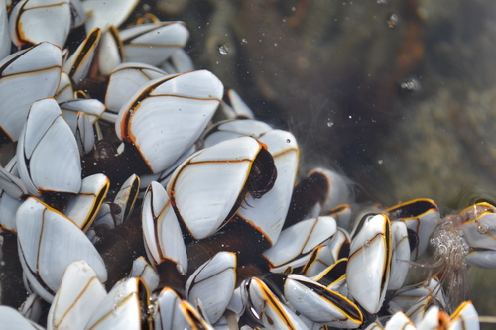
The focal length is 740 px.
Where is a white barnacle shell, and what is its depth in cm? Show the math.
Position in the image: (52, 247)
Edges: (23, 203), (102, 281)
Span in the image = √((102 − 23)² + (281 − 203)²) = 111 px
Real span ≈ 3.2 cm
Depth = focal length × real span ÷ span in the image = 740 × 3.2 ÷ 111 = 21.3 cm
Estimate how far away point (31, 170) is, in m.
0.224
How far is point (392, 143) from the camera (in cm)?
28.6
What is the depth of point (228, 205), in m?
0.236
